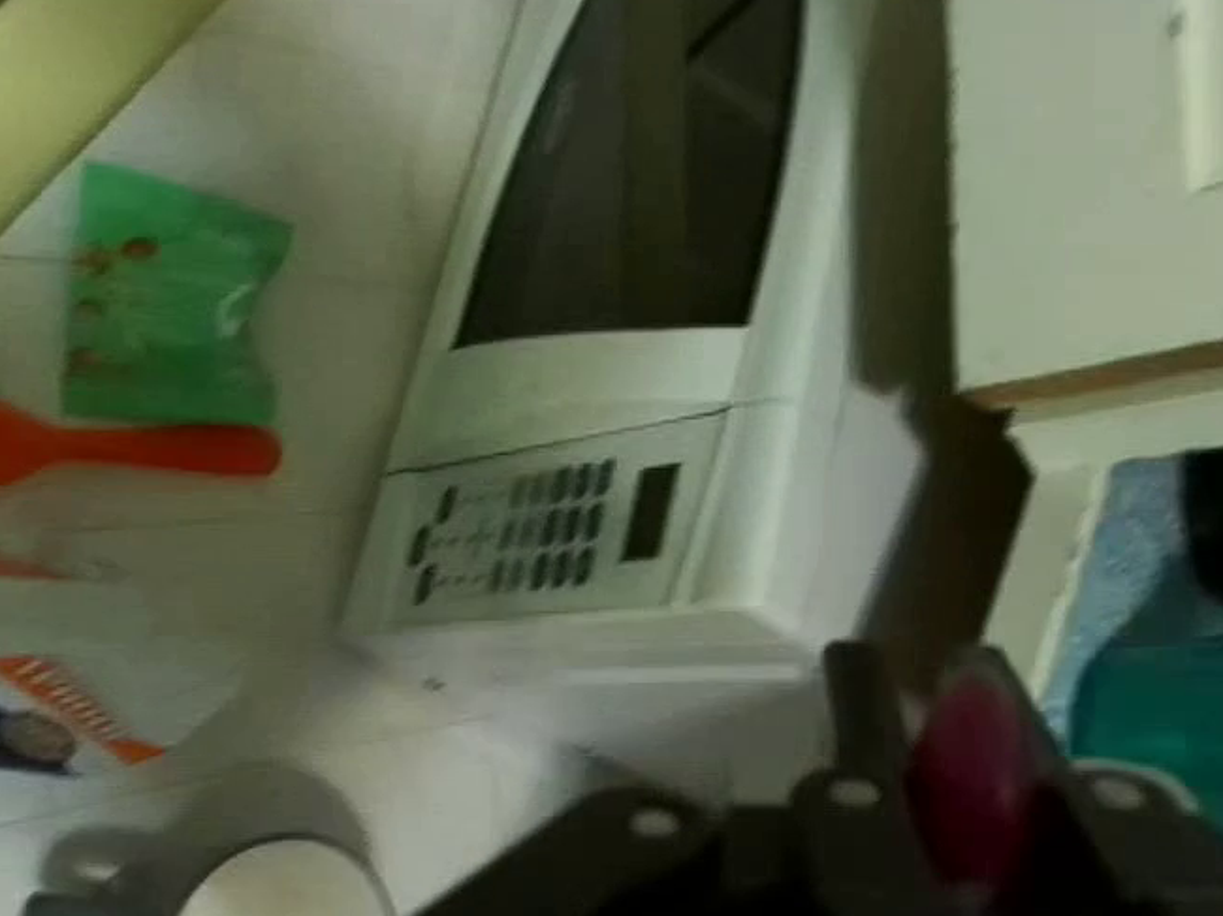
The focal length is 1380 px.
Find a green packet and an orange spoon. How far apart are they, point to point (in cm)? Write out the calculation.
Green packet: at (174, 292), depth ≈ 56.5 cm
Orange spoon: at (89, 446), depth ≈ 55.0 cm
Offset across the image ≈ 7.1 cm
Depth offset = 56.5 - 55.0 = 1.5 cm
Total distance = sqrt(offset across the image^2 + depth offset^2) = sqrt(7.1^2 + 1.5^2) = 7.3 cm
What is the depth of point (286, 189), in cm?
63.2
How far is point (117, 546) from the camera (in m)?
0.558
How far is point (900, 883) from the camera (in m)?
0.107
